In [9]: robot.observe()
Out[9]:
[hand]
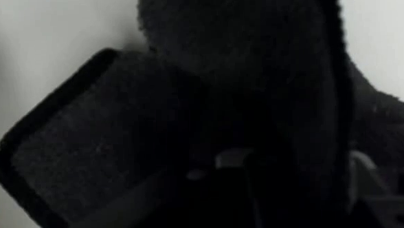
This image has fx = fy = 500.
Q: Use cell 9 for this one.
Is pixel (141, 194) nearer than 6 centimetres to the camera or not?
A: No
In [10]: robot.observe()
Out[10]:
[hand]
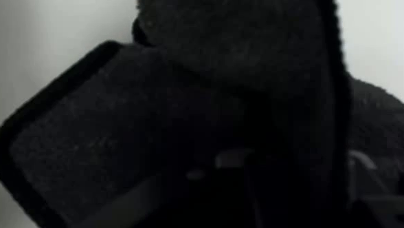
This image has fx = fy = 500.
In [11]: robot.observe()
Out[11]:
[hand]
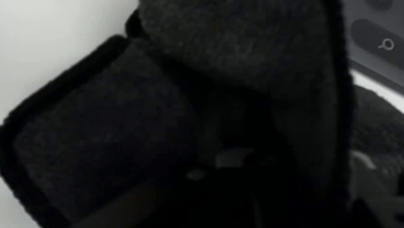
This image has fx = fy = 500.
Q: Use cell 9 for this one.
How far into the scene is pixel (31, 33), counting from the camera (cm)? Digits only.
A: 19.4
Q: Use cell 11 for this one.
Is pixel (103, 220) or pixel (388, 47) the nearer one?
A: pixel (103, 220)
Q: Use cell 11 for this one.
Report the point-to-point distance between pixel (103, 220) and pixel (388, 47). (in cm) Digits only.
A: 15.5
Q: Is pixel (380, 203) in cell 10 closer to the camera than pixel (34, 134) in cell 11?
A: Yes
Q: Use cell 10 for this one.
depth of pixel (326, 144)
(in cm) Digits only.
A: 10.6
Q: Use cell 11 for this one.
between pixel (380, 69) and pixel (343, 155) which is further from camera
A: pixel (380, 69)
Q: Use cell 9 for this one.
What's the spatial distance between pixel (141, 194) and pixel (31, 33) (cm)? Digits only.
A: 10.9
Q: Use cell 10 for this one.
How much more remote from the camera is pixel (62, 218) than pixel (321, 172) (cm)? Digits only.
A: 4.1
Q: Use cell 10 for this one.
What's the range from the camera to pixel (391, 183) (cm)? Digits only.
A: 12.8
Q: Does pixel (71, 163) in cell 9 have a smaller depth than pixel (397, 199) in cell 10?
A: No
